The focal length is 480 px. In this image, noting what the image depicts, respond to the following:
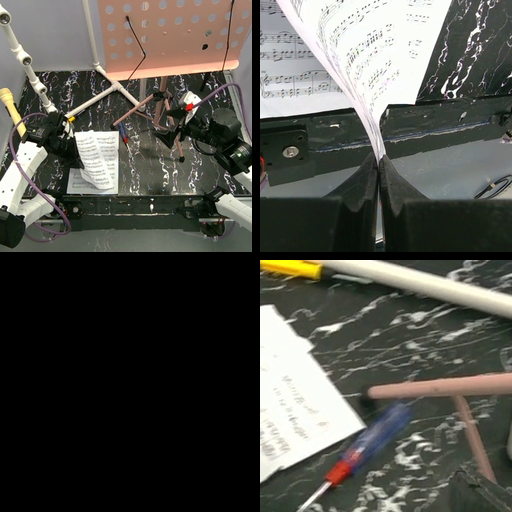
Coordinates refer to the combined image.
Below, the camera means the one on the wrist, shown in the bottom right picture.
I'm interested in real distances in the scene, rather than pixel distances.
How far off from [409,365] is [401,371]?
0.012 m

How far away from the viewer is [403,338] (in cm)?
58.9

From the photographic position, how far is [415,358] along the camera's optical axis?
22.54 inches

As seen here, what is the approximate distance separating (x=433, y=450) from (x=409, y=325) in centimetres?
17.3

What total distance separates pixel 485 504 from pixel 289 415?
0.409 metres

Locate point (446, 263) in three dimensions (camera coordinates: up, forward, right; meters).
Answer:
(0.164, 0.674, 0.080)

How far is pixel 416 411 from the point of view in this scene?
1.739ft

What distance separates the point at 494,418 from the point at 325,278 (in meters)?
0.280

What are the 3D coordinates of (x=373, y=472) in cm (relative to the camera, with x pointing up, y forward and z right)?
(-8.7, 48.1, -1.3)

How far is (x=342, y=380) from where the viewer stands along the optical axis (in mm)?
542

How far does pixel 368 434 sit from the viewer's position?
486 mm

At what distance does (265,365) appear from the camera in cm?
53.9

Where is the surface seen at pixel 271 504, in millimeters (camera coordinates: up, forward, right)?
(-114, 448, -110)

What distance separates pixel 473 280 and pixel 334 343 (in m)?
0.215

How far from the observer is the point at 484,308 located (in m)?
0.612

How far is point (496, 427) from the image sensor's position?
53.0 cm

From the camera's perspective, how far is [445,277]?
25.93 inches
